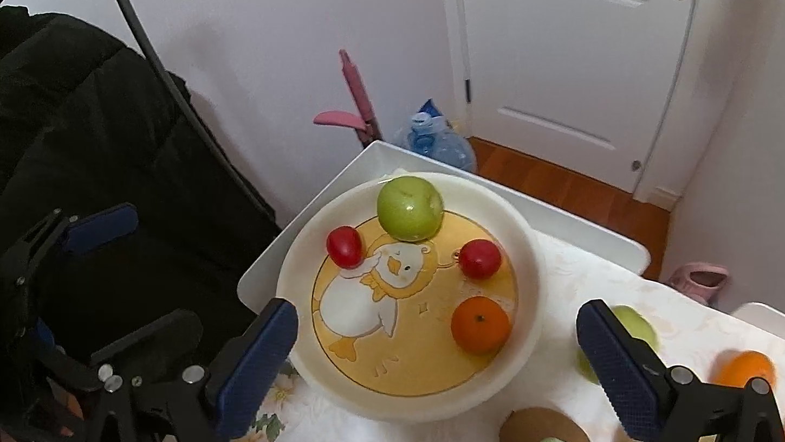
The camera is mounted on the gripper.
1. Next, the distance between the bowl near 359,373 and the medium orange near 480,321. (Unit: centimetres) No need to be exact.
~9 cm
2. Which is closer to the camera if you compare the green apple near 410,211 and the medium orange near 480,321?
The medium orange
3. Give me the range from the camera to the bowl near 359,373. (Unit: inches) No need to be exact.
~8 in
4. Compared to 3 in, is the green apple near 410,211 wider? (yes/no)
No
